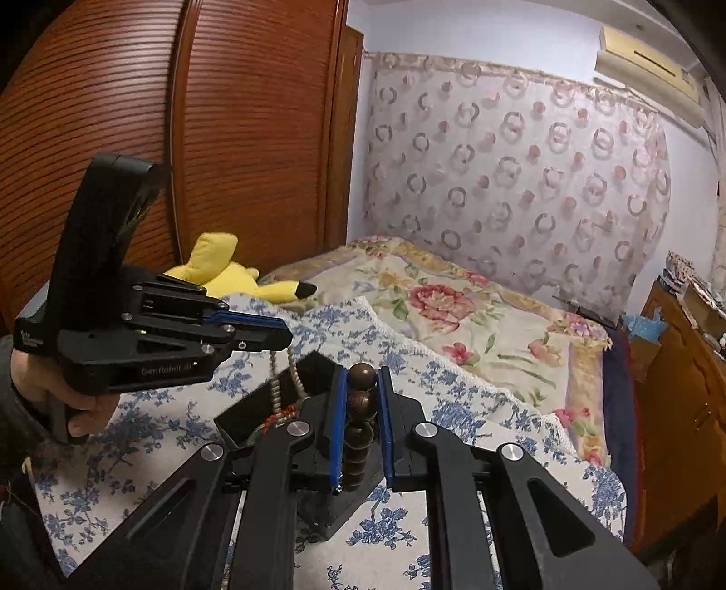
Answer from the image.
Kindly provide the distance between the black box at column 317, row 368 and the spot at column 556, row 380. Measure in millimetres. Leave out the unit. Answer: 807
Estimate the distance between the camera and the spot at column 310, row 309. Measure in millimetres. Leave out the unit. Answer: 868
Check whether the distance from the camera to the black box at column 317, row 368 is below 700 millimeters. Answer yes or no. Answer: Yes
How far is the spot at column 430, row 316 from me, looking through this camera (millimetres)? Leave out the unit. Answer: 970
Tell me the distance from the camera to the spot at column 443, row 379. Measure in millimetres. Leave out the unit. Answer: 693
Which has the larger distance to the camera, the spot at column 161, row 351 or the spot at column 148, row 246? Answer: spot at column 148, row 246
